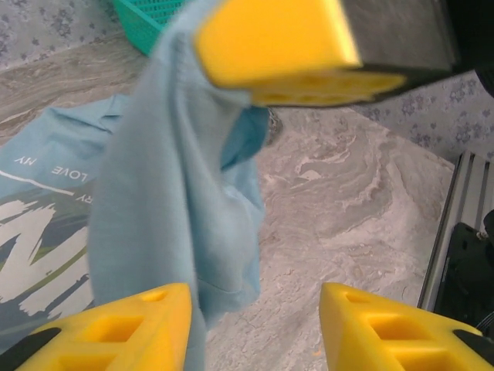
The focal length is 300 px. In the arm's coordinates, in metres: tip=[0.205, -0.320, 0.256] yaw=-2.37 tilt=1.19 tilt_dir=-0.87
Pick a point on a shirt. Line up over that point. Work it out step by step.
Shirt: pixel (170, 193)
Going straight down, the gripper lands: below the image
Error right in the image: about -0.029 m
Error up in the image: about 0.027 m
Image right, in the arm's axes = (cos(yaw), sin(yaw)) = (cos(-2.37), sin(-2.37)) = (-0.717, -0.697)
Image up, in the arm's axes = (-sin(yaw), cos(yaw)) = (0.697, -0.717)
Move = error right * image right + error up * image up = -0.029 * (-0.717, -0.697) + 0.027 * (0.697, -0.717) = (0.040, 0.001) m
Target = tip + move = (0.205, -0.320) + (0.040, 0.001) = (0.245, -0.319) m
Distance to move = sqrt(0.040^2 + 0.001^2) = 0.040 m
Lined up before moving (within 0.02 m)? 0.040 >= 0.02, so no
